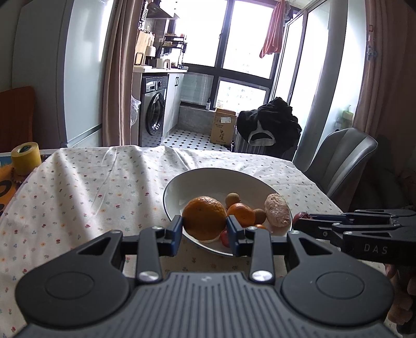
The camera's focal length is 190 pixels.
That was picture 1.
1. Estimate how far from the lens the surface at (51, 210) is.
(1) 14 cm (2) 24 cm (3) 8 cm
2
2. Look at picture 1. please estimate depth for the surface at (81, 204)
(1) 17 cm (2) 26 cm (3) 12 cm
2
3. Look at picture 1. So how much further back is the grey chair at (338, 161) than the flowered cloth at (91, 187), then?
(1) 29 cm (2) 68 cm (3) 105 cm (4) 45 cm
2
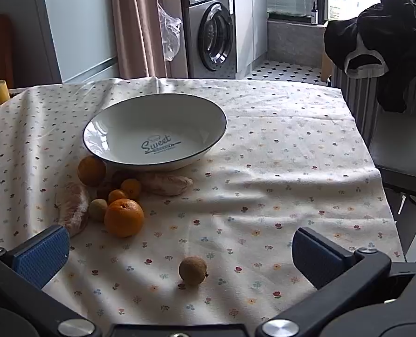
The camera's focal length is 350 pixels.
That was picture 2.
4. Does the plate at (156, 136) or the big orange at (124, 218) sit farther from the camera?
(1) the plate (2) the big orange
1
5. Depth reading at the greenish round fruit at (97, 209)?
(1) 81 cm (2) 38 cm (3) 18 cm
2
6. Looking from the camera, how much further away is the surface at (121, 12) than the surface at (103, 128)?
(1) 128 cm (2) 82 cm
2
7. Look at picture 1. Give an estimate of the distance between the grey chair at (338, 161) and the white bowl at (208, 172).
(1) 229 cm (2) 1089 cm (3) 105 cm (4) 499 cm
3
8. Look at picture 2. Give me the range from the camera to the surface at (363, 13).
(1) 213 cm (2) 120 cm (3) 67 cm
2
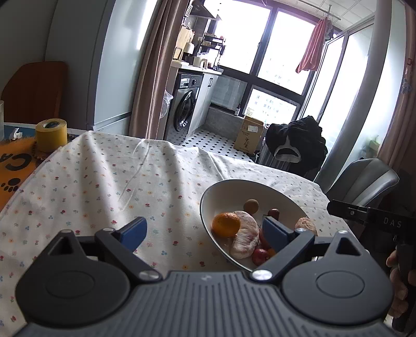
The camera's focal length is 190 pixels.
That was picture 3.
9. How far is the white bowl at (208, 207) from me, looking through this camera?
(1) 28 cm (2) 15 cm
1
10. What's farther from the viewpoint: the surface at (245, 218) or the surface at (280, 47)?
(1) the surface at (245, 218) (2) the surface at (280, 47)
2
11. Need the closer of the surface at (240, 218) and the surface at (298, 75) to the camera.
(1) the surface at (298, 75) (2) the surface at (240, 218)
2
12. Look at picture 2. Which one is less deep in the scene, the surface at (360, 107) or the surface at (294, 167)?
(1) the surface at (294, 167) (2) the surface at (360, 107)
1
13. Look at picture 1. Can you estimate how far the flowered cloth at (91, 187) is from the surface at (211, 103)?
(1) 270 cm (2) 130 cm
1
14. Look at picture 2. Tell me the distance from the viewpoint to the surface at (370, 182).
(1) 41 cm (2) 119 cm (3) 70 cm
1
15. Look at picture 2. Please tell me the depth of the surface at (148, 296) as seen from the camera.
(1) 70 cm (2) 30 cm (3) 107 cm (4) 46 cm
2
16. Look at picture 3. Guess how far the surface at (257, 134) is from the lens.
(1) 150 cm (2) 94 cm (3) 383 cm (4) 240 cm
4
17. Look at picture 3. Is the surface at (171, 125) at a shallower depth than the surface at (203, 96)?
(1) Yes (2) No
1
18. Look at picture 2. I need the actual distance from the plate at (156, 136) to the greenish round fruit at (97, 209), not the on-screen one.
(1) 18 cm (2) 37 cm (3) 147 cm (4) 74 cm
1
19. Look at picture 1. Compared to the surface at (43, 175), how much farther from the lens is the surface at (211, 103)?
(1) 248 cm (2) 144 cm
1
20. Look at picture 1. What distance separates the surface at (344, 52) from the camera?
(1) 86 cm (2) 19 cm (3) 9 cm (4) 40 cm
1
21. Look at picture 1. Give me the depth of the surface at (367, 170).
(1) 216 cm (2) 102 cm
2
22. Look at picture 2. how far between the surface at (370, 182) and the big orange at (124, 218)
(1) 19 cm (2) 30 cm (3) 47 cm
2
